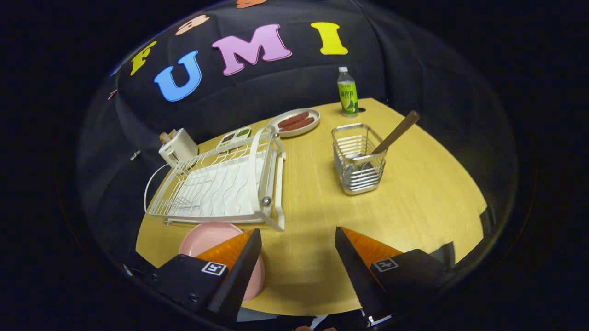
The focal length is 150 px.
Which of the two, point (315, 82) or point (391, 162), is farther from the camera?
point (315, 82)

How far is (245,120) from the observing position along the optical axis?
0.712 m

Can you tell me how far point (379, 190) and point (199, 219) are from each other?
35.4cm

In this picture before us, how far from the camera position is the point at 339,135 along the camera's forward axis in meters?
0.416

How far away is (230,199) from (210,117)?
0.616 meters

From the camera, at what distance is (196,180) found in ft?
1.432

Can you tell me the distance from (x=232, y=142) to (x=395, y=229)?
0.601 meters

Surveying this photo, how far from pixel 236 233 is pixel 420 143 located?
497 mm

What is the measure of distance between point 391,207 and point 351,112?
0.393 meters

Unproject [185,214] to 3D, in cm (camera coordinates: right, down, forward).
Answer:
(-32.2, 13.9, 32.4)

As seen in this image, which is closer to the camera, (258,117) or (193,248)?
(193,248)

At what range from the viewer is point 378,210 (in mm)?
216

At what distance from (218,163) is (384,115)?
60.4 centimetres

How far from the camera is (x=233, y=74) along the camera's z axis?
1.708 feet

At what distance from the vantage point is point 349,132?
41.5cm

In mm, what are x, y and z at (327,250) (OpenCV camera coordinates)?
(43, 134, 192)

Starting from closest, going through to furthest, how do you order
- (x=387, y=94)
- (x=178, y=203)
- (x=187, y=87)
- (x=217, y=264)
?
(x=217, y=264) < (x=178, y=203) < (x=187, y=87) < (x=387, y=94)

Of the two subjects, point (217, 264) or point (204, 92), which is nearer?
point (217, 264)

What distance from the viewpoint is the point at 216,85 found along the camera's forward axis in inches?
21.30

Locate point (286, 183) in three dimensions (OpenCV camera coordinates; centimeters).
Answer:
(-2.5, 2.9, 32.7)

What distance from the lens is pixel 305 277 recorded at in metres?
0.164

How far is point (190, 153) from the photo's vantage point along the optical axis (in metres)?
0.518

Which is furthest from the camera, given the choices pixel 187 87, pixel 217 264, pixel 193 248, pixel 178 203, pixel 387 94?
pixel 387 94
